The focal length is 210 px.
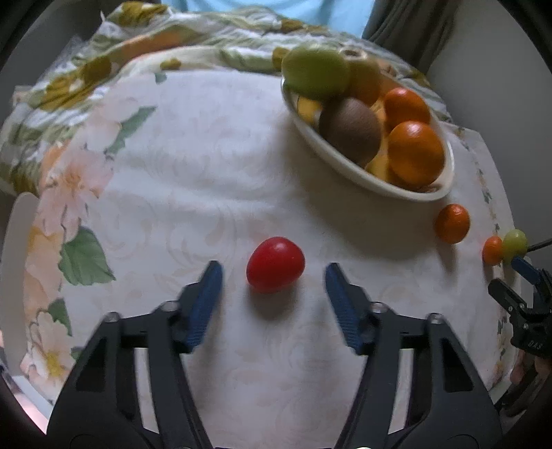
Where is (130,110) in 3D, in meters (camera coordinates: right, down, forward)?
(-0.158, -0.111, 0.174)

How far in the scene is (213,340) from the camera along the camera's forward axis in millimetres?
110

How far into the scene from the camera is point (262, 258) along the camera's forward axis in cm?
11.4

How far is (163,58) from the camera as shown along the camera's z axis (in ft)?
1.452

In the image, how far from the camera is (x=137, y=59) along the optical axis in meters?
0.450

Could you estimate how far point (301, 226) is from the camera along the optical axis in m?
0.147

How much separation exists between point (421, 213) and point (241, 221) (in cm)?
16.4

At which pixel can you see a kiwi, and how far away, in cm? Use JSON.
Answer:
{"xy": [350, 131], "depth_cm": 13.5}

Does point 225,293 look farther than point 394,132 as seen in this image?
No

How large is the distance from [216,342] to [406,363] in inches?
5.76

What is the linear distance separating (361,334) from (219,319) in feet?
0.282

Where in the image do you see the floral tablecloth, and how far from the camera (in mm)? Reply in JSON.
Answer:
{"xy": [193, 166], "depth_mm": 155}

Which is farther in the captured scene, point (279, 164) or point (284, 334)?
point (279, 164)

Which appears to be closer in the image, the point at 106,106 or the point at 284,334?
the point at 284,334

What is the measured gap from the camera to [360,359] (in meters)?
0.114

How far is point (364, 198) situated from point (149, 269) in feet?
0.560

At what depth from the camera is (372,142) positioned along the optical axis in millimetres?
139

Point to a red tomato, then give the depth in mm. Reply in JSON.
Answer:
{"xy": [275, 264], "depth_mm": 112}

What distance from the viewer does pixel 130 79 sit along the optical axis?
0.198 m

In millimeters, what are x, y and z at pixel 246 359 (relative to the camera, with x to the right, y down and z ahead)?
(-17, 91, 108)

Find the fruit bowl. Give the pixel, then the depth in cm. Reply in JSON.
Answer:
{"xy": [376, 180], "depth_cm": 12.8}
